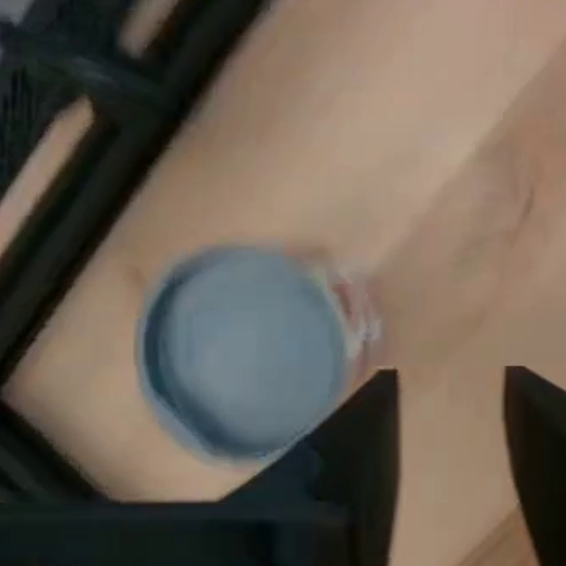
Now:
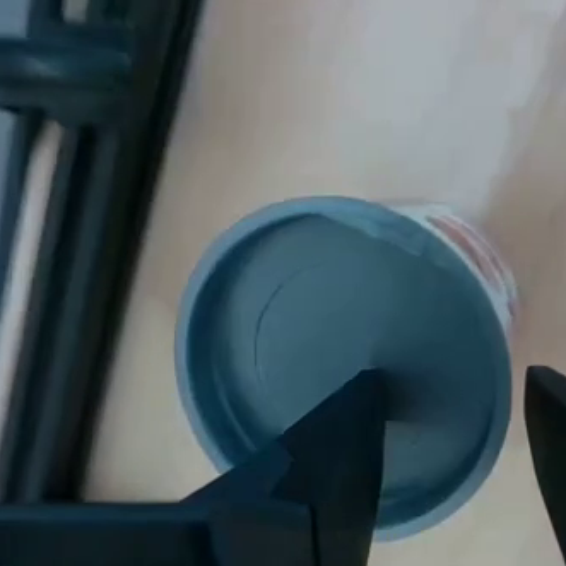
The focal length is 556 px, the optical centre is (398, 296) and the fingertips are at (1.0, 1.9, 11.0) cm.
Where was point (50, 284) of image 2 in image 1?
[55, 206]
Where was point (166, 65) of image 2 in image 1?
[181, 103]
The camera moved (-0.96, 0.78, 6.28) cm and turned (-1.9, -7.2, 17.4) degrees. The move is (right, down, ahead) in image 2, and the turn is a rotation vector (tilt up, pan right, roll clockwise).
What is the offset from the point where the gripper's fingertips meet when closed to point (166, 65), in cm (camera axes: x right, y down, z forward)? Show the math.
Match in image 1: (181, 103)
Lens distortion: small
With the camera's turn undone = (181, 103) rotated by (1.9, 7.2, -17.4) degrees = (208, 153)
Shift in y = 153 - 65 = 88 px
Pixels from centre = 153 - 296 = -143 px
Depth = (focal length * move down - pixels from centre * move ahead) / shift = (556 * 0.78 - (-143) * 6.28) / 88 = (433.68 - (-898.04)) / 88 = 1331.72 / 88 = 15.1 cm
Right of the camera = (x - centre x) * depth / focal length = (166 - 398) * 15.1 / 556 = -6.3 cm
Down from the camera = (y - centre y) * depth / focal length = (65 - 296) * 15.1 / 556 = -6.3 cm
From the fingertips = (right, down, depth) - fingertips = (-6.3, -6.3, 15.1) - (1.0, 1.9, 11.0) = (-7.3, -8.2, 4.1) cm
Between the fingers? no
